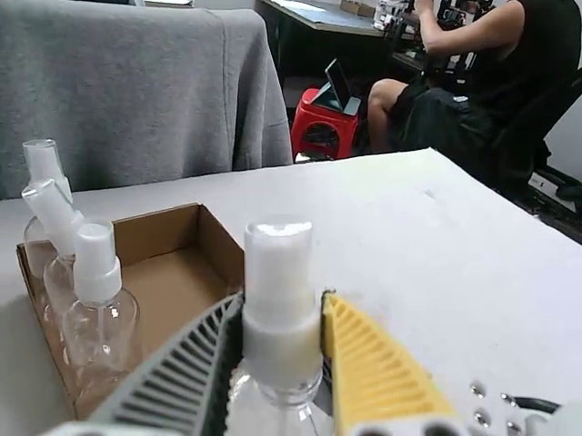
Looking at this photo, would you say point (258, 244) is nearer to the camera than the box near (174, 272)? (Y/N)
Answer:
Y
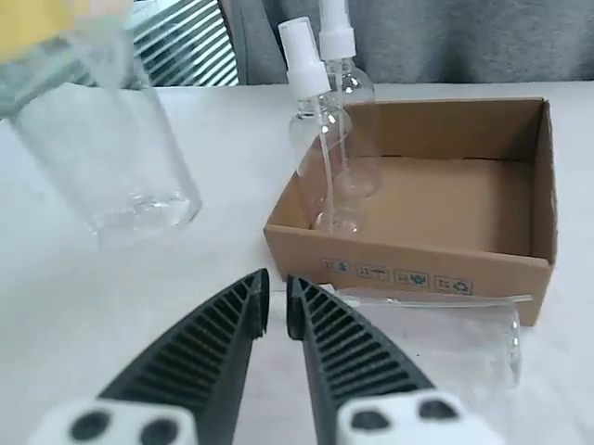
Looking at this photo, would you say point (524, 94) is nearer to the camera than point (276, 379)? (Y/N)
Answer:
N
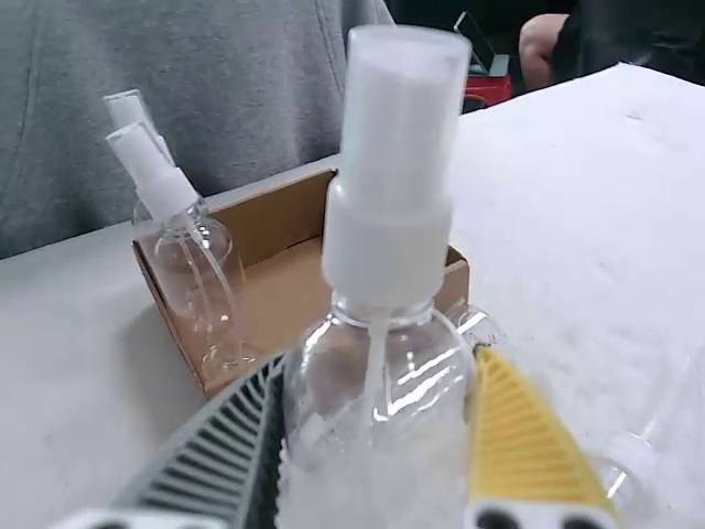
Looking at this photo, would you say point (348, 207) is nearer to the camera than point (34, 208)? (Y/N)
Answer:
Y
